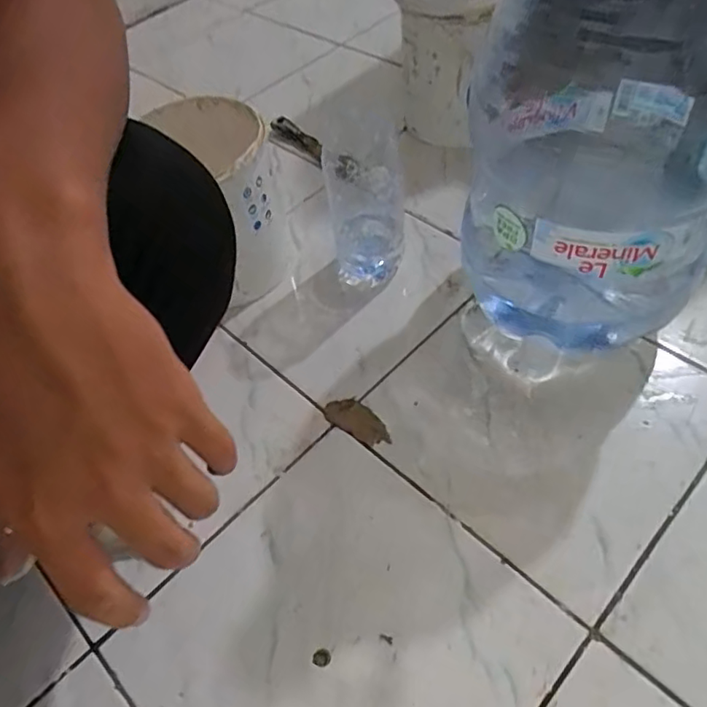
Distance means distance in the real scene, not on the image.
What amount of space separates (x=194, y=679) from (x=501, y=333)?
1.502 feet

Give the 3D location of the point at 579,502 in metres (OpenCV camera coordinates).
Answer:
(0.211, 0.139, 0.543)

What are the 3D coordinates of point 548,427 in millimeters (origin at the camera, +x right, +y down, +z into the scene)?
(199, 76, 594)

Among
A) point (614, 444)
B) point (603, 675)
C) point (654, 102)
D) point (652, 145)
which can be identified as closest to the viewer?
point (603, 675)

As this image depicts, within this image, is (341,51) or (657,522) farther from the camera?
(341,51)

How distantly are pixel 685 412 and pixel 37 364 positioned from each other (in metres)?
0.596

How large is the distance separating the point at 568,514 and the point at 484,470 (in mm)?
85

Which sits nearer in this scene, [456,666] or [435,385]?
[456,666]

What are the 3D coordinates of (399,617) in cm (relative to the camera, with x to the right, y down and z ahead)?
(4.0, 22.6, 49.7)

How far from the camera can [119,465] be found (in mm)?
212

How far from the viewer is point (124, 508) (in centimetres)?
22.0

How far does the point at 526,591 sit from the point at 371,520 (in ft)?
0.489

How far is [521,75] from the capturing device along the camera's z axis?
0.565 m

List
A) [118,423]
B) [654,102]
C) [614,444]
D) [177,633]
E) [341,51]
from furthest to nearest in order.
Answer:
[341,51] → [654,102] → [614,444] → [177,633] → [118,423]

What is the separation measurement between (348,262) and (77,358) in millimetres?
585

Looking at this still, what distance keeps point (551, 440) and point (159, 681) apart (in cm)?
41.9

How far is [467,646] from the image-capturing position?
47.7 centimetres

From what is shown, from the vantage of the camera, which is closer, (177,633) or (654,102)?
(177,633)

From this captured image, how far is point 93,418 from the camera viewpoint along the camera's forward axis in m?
0.203

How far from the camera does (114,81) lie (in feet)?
0.959

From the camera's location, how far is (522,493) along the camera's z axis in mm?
554

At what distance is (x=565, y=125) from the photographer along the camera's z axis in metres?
0.699

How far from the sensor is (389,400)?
25.06 inches
